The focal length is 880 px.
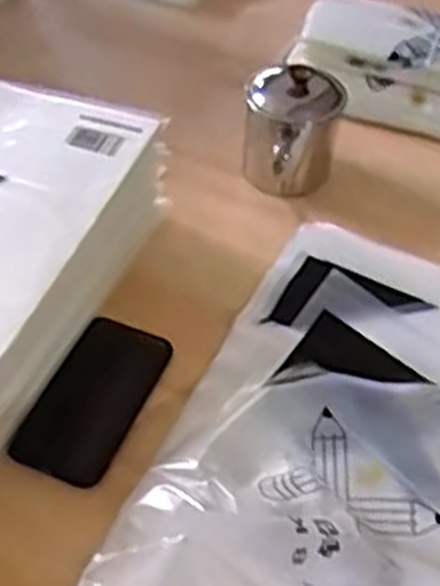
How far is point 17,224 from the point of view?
0.650 meters

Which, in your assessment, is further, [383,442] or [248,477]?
[383,442]

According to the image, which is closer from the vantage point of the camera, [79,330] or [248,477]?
[248,477]

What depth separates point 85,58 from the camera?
1.069 meters

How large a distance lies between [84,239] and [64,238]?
0.65 inches

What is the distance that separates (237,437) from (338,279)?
0.190 metres

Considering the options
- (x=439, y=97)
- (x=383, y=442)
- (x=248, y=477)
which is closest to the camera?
(x=248, y=477)

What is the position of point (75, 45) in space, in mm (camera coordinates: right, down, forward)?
(-177, -301, 1077)

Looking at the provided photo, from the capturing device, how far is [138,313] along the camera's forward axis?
2.439 ft

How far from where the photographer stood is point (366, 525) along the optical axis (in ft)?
2.011

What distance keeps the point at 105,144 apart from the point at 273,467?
0.979 feet

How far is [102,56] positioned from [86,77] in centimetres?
3.5

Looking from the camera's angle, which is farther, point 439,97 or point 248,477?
point 439,97

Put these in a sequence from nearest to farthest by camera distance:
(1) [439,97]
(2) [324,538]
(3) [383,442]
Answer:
(2) [324,538]
(3) [383,442]
(1) [439,97]

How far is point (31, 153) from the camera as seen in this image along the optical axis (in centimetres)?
71.2

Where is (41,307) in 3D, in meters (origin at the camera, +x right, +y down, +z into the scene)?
(-0.126, 0.010, 0.613)

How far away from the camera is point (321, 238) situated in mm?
813

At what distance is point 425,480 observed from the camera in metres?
0.651

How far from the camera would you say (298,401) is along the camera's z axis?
2.195ft

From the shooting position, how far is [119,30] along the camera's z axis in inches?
42.74

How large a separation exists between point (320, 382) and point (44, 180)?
10.56 inches

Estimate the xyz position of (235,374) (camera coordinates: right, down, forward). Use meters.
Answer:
(0.012, 0.067, 0.714)

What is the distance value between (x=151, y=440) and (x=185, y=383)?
0.062 m
